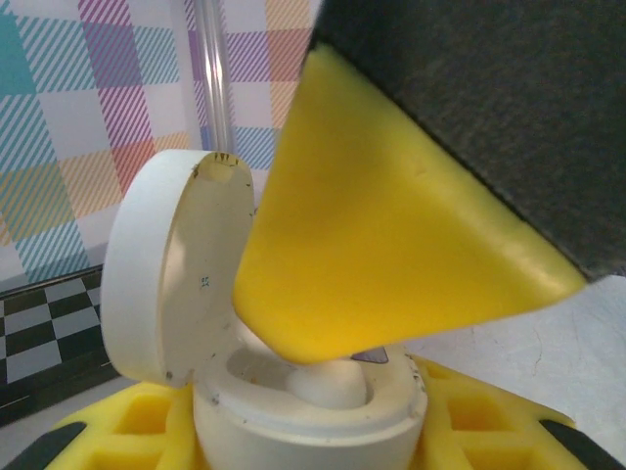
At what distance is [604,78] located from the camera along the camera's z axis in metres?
0.03

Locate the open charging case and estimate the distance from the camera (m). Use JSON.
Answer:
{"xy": [302, 416], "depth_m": 0.053}

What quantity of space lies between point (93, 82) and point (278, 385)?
0.64 m

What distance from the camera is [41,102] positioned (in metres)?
0.50

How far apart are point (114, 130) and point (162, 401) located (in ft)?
2.09

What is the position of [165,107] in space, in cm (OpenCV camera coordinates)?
(-25.8, -23.5, 69.6)

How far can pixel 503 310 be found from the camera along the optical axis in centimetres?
3.8

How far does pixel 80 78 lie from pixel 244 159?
35.2 cm

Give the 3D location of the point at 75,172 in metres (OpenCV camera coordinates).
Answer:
(-0.339, -0.093, 0.557)

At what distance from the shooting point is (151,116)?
26.29 inches

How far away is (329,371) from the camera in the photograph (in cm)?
6.0

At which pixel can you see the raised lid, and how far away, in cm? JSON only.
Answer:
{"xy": [156, 274], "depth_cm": 5.3}

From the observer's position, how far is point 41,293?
0.45m

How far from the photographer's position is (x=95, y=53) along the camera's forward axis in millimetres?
558

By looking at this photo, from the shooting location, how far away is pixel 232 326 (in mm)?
77

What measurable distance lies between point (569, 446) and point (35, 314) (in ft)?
1.60

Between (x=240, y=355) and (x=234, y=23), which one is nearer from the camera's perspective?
(x=240, y=355)

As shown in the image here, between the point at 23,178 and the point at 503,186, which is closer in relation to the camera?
the point at 503,186

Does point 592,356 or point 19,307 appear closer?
point 592,356
